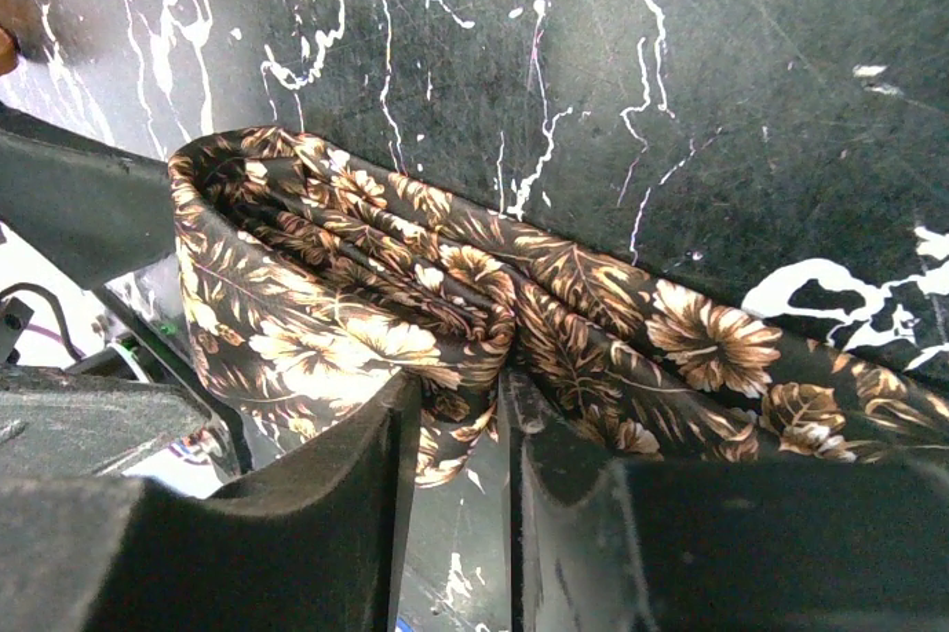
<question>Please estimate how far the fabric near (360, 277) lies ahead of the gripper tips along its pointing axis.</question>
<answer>Roughly 0.8 in</answer>
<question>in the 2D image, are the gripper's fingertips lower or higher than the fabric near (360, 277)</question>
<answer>Lower</answer>
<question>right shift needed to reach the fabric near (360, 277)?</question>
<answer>No</answer>
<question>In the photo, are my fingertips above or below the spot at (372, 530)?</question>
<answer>Above</answer>
